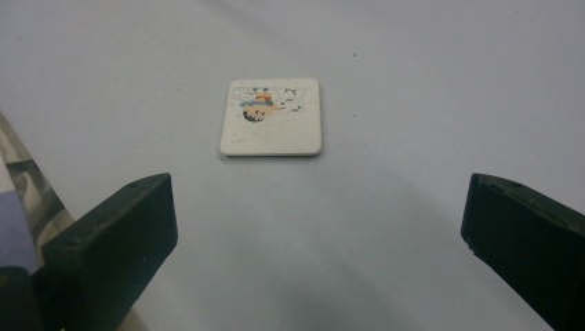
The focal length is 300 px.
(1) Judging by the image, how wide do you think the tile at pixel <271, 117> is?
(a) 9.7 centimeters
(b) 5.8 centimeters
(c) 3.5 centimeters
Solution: (b)
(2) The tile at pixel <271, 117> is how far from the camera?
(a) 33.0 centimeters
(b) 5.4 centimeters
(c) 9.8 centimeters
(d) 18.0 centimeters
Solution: (d)
